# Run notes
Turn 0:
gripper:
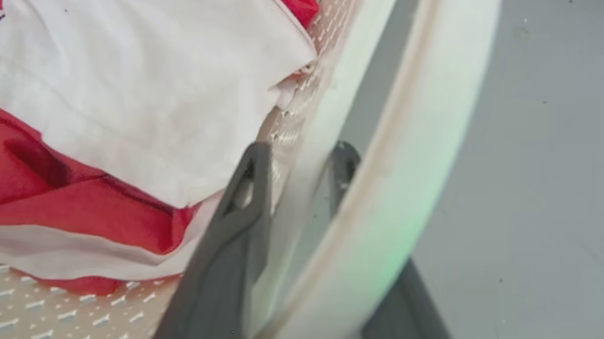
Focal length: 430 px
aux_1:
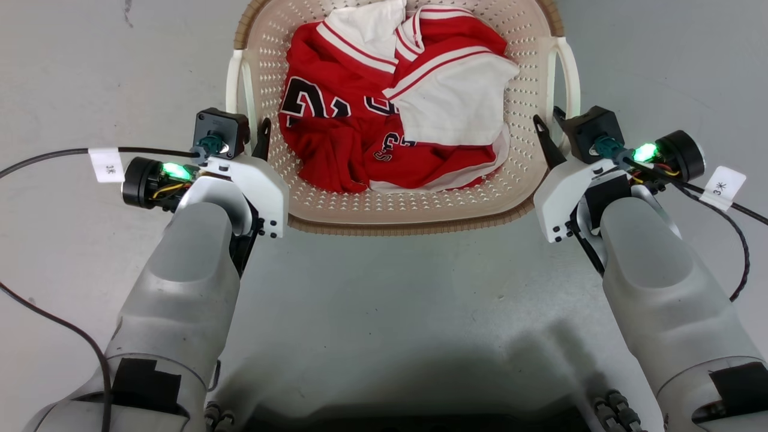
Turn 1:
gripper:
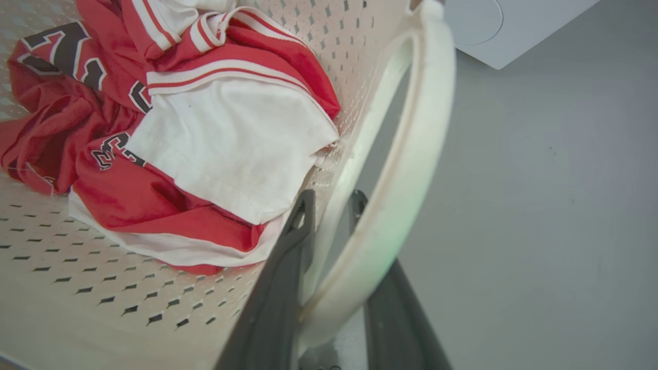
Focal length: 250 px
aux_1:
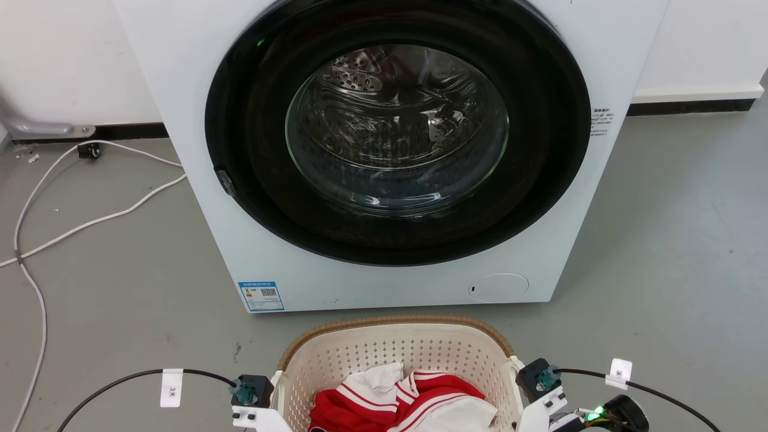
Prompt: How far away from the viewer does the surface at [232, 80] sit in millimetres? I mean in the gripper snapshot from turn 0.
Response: 230 millimeters

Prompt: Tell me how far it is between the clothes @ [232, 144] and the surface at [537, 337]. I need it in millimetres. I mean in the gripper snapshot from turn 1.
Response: 425 millimeters

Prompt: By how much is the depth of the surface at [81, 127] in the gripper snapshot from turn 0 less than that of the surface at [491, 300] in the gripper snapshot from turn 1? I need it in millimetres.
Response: 81 millimeters

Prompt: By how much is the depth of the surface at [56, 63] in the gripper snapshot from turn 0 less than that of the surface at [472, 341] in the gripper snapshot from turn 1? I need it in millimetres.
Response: 85 millimeters

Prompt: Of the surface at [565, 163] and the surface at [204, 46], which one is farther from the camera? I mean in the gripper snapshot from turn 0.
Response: The surface at [565, 163]

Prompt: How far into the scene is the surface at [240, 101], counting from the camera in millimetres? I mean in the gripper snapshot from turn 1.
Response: 220 millimeters

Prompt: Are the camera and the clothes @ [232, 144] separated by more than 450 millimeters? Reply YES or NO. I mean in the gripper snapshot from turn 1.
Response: NO

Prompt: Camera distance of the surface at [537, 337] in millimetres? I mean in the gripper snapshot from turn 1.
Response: 303 millimeters

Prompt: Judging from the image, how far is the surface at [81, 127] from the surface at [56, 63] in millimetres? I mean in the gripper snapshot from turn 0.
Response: 37 millimeters

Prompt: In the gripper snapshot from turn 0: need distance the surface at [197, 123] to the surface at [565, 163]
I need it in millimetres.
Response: 234 millimeters

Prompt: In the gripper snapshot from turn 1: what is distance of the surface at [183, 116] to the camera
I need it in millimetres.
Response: 220 millimeters

